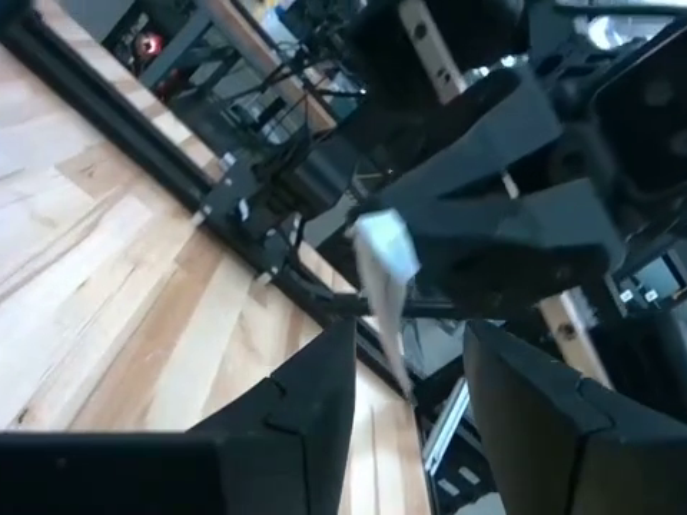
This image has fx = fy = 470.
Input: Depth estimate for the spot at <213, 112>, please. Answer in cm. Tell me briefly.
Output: The spot at <213, 112> sits 275.1 centimeters from the camera.
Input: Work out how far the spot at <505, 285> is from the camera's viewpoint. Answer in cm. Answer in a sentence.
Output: The spot at <505, 285> appears at a camera distance of 15.1 centimeters.
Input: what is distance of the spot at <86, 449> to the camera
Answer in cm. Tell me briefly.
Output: The spot at <86, 449> sits 3.6 centimeters from the camera.
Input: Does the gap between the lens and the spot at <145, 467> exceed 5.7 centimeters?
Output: no
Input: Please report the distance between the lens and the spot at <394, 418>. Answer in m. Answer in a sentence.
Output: Relative to the camera, the spot at <394, 418> sits at a depth of 0.621 meters.
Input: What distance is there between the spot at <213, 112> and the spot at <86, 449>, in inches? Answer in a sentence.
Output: The direct distance between the spot at <213, 112> and the spot at <86, 449> works out to 115.7 inches.
